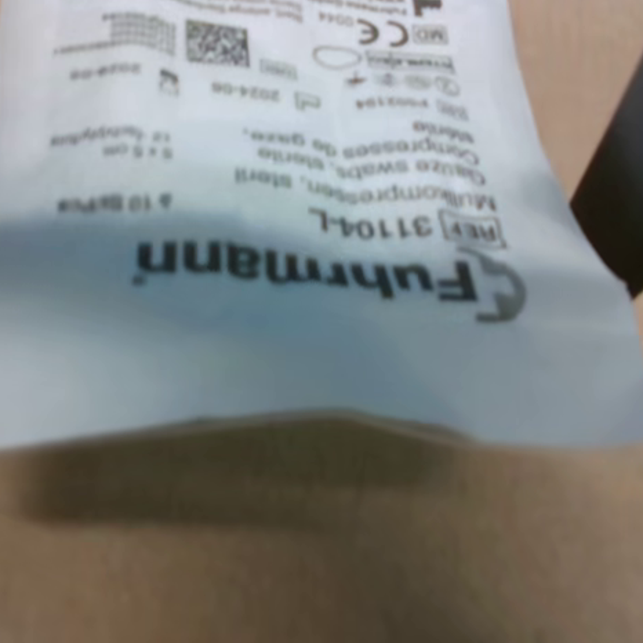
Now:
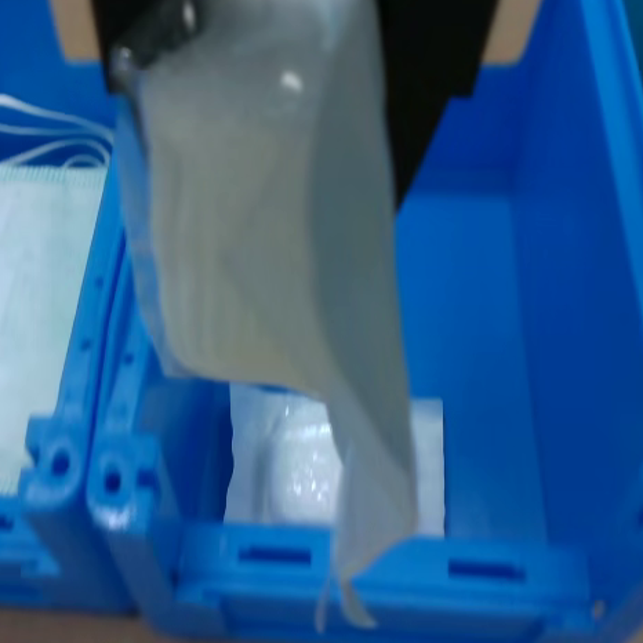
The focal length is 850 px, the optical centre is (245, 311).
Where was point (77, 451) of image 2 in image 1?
out of view
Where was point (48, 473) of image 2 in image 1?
out of view
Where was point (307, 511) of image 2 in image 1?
out of view
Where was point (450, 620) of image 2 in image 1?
out of view
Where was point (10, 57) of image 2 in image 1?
out of view
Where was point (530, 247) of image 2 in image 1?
out of view
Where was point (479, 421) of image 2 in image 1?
out of view
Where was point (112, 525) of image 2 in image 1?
out of view
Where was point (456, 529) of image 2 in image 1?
out of view
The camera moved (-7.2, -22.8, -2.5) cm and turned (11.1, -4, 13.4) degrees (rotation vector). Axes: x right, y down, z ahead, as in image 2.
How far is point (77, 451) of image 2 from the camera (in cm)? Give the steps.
Match in image 1: out of view, so can't triangulate
Estimated depth ≈ 20.8 cm
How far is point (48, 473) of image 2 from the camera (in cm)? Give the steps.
Match in image 1: out of view, so can't triangulate
Estimated depth ≈ 20.7 cm
